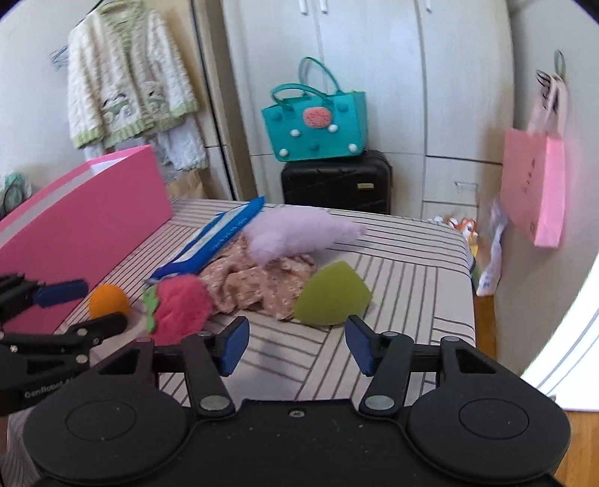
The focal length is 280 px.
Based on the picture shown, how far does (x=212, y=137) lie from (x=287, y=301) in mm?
1263

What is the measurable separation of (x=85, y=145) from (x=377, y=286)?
110.3 cm

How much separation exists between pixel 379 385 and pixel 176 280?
0.166 meters

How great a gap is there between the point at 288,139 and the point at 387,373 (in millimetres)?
877

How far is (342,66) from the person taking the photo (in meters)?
0.788

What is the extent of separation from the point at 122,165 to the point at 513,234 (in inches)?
41.80

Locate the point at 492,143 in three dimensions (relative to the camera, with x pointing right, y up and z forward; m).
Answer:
(0.713, 0.422, 0.762)

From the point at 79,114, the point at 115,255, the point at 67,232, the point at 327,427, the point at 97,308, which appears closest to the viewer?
the point at 327,427

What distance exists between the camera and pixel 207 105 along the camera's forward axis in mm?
1108

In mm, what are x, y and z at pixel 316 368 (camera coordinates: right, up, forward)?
(13, -68, 168)

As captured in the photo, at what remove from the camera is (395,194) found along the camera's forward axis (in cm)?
103.0

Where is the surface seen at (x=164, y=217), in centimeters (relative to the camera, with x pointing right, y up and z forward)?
(-18.3, 6.0, 35.8)

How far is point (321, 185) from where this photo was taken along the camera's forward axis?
2.805 feet

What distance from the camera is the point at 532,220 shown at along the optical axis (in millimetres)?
487

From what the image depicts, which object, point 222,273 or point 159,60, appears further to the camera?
point 159,60

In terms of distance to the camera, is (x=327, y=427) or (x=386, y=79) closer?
(x=327, y=427)

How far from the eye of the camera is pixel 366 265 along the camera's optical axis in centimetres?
24.1

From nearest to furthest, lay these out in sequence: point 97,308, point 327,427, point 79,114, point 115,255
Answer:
1. point 327,427
2. point 97,308
3. point 115,255
4. point 79,114

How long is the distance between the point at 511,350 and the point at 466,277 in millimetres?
771

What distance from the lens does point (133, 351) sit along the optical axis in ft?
0.250

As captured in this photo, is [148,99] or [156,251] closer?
[156,251]

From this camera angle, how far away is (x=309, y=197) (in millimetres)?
895

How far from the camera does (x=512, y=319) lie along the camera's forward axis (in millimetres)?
713
